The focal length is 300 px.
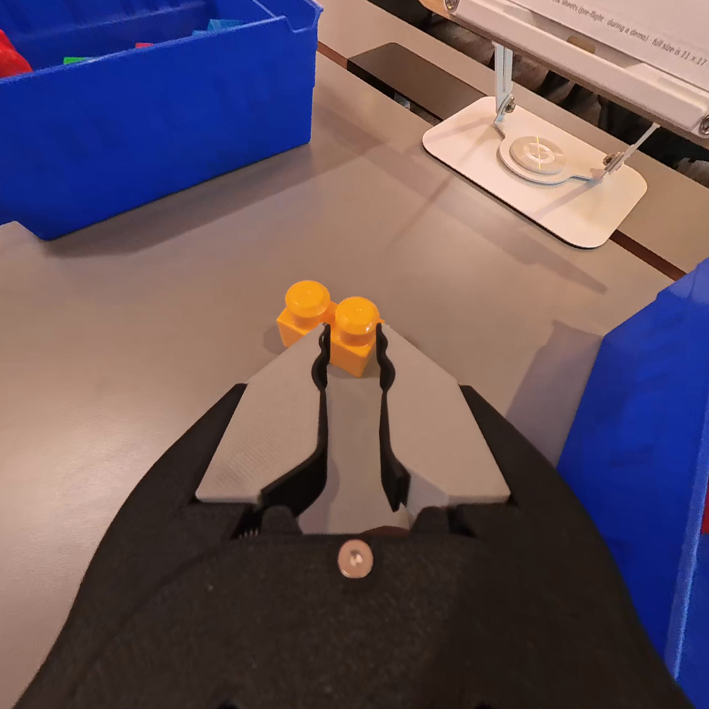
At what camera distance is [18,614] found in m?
0.152

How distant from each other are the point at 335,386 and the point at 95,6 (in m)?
0.438

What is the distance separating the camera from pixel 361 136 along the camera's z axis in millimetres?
340

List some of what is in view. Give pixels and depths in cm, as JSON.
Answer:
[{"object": "orange block", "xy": [355, 334], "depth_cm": 17.4}, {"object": "grey table", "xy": [153, 345], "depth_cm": 21.7}]

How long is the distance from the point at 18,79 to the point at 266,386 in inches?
9.61

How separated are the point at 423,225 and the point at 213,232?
195 millimetres

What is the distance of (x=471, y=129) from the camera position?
1.167ft

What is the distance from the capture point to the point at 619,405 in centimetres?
17.6

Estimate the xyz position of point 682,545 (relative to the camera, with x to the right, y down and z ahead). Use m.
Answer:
(0.108, 0.063, 0.098)

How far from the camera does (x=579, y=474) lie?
17.5 cm

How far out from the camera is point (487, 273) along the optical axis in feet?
0.890

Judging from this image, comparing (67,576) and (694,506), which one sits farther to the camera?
(67,576)

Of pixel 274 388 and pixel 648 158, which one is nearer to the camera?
pixel 274 388

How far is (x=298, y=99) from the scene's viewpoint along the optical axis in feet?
0.918

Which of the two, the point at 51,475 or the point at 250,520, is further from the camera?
the point at 51,475

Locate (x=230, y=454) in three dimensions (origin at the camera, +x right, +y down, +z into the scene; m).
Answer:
(-0.030, 0.024, 0.072)

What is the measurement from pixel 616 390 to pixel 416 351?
16.2cm

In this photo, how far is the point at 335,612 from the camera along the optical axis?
4.4 centimetres
